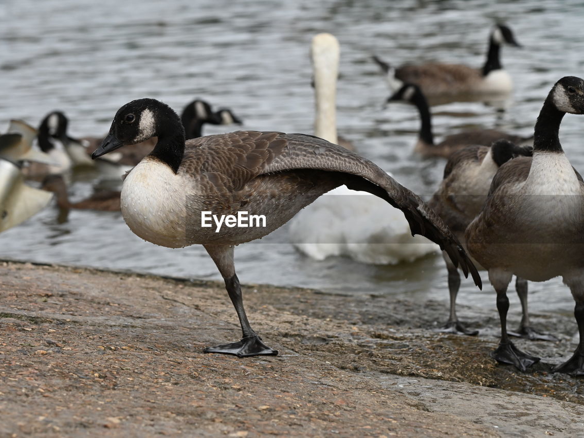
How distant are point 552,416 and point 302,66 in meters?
18.7

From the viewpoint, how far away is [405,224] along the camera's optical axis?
9.82 m

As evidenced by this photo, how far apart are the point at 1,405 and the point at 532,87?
18393 millimetres

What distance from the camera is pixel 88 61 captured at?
25.0 meters

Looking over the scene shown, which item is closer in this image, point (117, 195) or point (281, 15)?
point (117, 195)

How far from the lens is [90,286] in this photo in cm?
768

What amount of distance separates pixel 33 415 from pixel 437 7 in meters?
29.9

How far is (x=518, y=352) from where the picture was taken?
678 cm

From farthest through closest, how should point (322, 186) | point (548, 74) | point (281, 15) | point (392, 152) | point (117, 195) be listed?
point (281, 15)
point (548, 74)
point (392, 152)
point (117, 195)
point (322, 186)

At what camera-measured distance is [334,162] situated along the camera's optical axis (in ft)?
18.7

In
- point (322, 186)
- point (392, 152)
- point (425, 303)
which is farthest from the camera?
point (392, 152)

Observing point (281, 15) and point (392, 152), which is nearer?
point (392, 152)

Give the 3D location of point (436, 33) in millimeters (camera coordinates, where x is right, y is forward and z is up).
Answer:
(4471, 27618, 5726)

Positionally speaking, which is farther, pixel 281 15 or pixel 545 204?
pixel 281 15

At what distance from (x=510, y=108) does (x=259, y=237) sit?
14127 mm

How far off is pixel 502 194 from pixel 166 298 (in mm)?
3058

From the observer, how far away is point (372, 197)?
10079 millimetres

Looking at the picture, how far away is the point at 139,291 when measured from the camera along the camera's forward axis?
7.89 m

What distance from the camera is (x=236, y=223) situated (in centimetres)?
563

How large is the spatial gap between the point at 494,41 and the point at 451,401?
691 inches

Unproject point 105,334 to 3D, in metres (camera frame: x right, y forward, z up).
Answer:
(-1.23, 5.87, -0.76)

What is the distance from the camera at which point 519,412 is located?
5227mm

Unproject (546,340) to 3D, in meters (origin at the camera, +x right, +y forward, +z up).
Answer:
(2.16, 7.60, -1.03)
